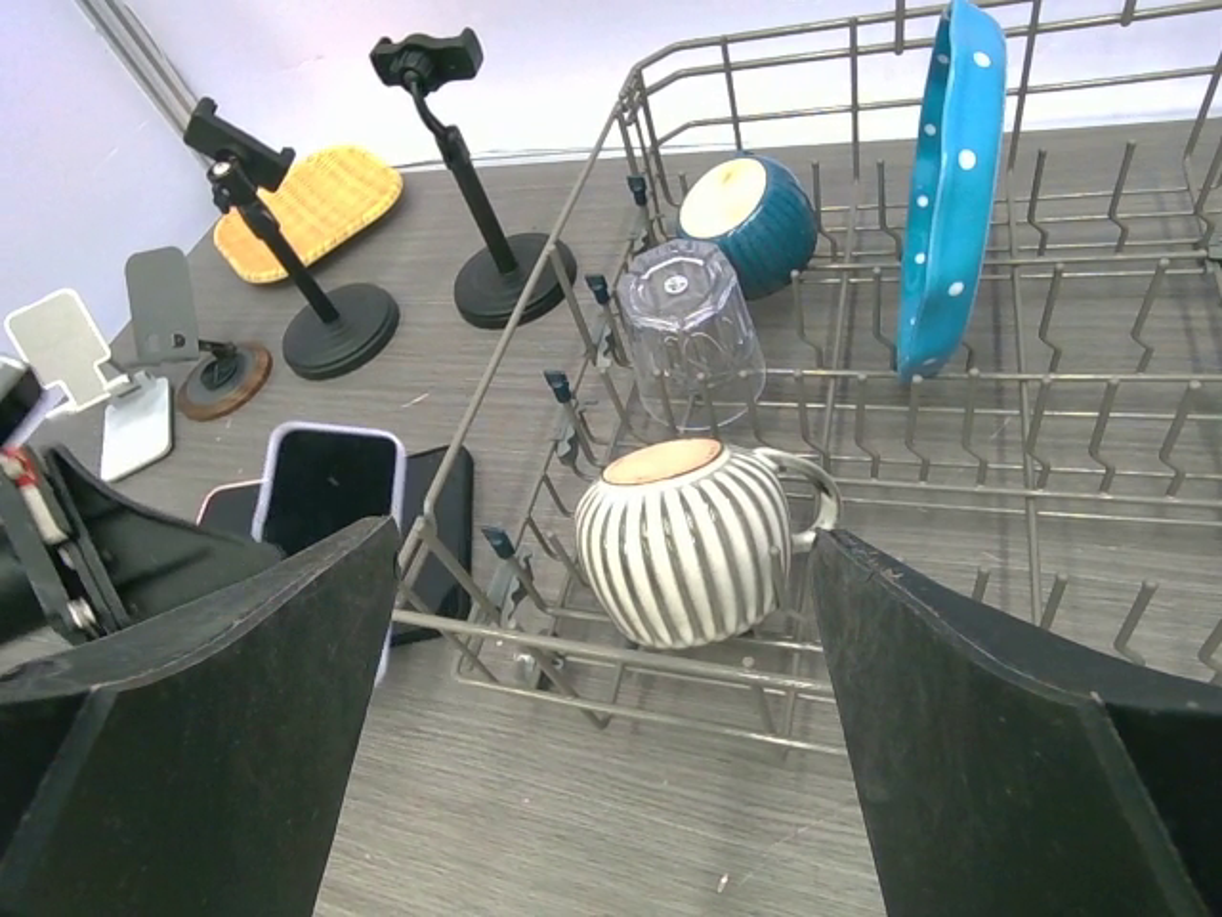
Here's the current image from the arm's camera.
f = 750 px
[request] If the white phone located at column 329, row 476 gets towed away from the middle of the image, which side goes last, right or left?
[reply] right
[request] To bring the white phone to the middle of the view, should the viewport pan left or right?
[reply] left
